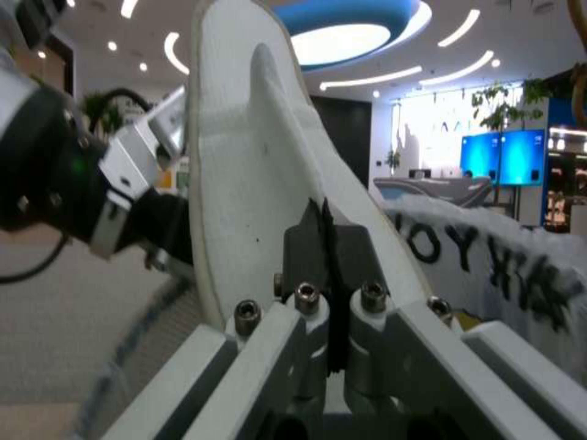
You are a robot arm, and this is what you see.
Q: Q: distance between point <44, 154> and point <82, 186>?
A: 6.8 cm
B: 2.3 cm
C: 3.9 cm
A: B
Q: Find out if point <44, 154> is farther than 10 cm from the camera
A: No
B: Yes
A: B
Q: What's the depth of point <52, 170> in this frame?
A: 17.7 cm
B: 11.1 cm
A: A
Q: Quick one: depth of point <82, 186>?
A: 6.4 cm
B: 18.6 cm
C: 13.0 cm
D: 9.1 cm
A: B
